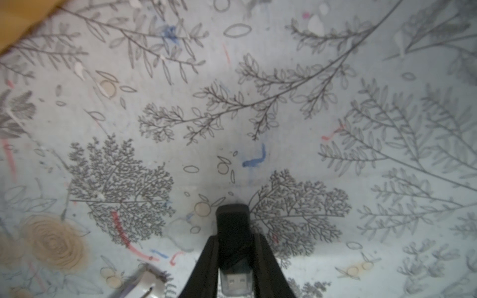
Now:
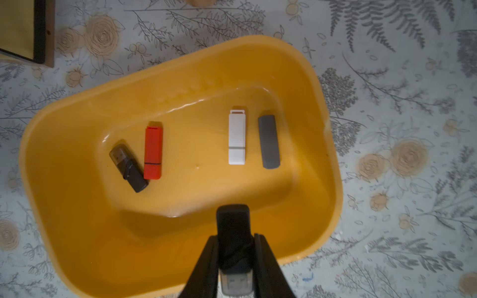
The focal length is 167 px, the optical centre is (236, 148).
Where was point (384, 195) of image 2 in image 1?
out of view
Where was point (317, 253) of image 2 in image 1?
[266, 90]
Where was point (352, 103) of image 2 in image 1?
out of view
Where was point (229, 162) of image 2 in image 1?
out of view
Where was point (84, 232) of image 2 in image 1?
out of view
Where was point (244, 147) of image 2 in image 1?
out of view
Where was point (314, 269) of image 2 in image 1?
[265, 135]
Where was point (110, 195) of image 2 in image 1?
out of view
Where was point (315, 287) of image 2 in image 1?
[275, 176]
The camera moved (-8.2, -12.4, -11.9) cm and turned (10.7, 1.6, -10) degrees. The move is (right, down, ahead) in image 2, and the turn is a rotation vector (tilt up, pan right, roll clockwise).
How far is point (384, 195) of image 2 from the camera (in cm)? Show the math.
Match in image 1: out of view, so can't triangulate
Depth by eye ≈ 19.0 cm
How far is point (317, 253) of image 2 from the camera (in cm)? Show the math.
Match in image 1: (266, 90)
Lens distortion: small, but non-square pixels can throw off triangulation
Depth by eye ≈ 19.8 cm
